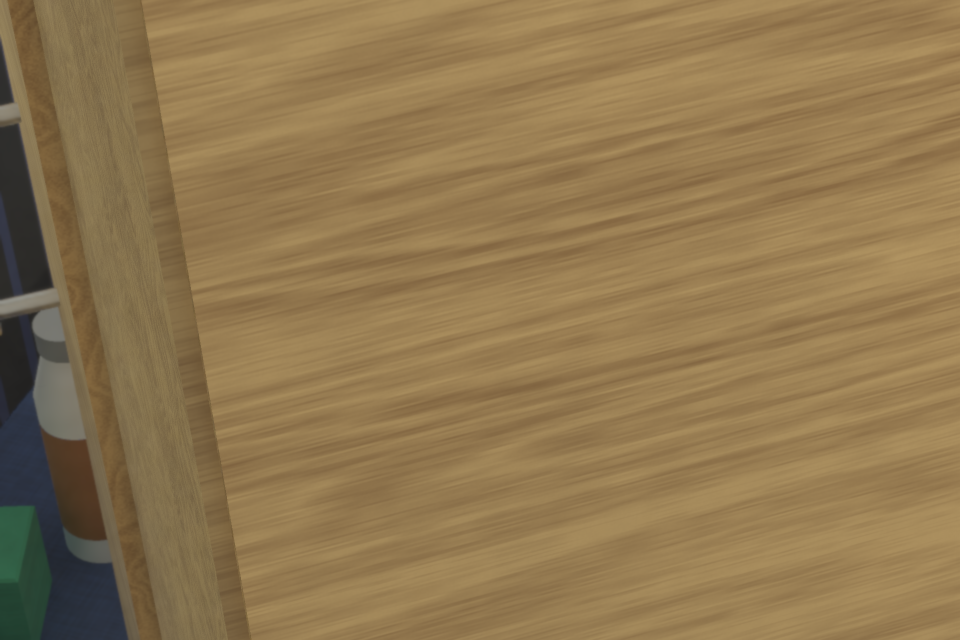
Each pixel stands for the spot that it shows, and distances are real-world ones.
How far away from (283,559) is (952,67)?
217 mm

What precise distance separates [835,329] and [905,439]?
0.05m

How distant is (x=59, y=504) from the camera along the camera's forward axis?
4.334 feet

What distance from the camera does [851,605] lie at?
805 millimetres

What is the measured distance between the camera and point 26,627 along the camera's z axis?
1269 millimetres

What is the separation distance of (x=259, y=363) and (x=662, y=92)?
121mm

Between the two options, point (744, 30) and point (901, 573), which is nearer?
point (744, 30)

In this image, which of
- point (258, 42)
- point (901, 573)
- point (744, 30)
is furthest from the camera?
point (901, 573)

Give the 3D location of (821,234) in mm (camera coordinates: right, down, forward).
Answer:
(90, -22, 716)

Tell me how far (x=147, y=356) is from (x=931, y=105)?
0.765 feet

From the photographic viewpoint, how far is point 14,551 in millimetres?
1266

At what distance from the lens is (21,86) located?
0.94 metres

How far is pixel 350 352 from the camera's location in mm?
691

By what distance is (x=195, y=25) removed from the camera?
0.62m

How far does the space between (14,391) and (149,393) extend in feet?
2.69

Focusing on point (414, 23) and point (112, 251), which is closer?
point (414, 23)

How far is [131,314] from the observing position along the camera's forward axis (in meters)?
0.80

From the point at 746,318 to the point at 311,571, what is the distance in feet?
0.44

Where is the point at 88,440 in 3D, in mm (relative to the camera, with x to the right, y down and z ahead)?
(-163, 50, 1138)

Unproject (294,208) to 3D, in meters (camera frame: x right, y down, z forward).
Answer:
(-0.045, -0.027, 0.660)

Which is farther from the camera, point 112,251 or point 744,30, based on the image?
point 112,251

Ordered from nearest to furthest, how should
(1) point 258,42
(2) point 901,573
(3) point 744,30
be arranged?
(1) point 258,42 → (3) point 744,30 → (2) point 901,573

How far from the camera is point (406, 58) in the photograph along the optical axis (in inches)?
25.35
